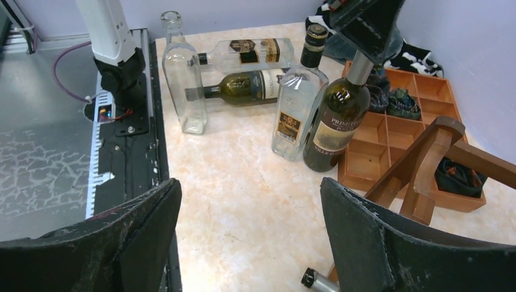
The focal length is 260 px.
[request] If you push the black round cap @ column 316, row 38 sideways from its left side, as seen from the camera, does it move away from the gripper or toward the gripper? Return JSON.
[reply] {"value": "away from the gripper"}
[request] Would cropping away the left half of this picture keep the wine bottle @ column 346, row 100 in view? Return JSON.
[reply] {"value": "yes"}
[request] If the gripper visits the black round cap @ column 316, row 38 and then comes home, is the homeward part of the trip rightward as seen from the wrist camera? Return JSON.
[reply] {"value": "no"}
